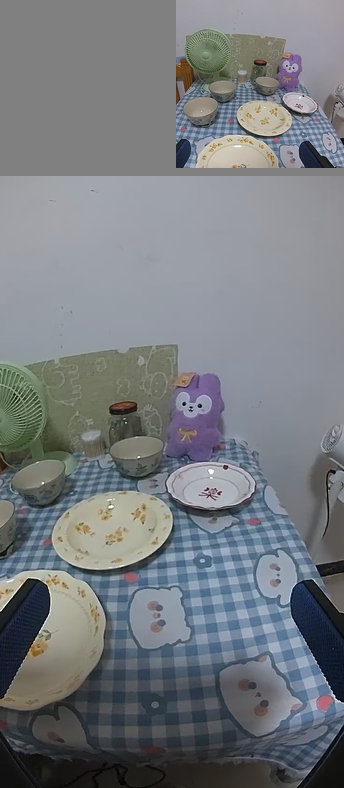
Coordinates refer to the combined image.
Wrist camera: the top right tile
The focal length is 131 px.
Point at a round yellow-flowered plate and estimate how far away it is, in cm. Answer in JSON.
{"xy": [263, 118], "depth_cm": 50.6}
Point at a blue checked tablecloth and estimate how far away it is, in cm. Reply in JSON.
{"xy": [311, 136], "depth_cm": 43.1}
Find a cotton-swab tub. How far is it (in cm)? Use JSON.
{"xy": [241, 76], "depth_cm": 73.2}
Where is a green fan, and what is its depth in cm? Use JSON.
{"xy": [208, 58], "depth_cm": 52.1}
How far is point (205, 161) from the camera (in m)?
0.315
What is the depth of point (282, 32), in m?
0.648
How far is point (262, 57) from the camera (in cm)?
74.1
